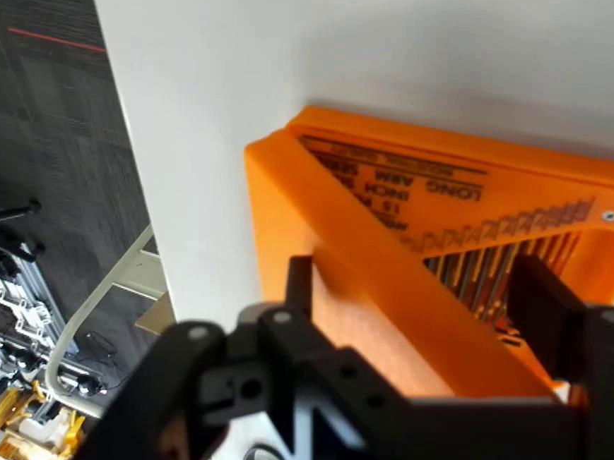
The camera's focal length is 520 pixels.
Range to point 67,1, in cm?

197.6

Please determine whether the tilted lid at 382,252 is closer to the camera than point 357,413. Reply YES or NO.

NO.

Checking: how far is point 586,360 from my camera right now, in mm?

100

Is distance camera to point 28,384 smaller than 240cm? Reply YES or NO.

NO.

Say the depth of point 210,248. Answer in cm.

30.0

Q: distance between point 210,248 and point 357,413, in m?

0.226

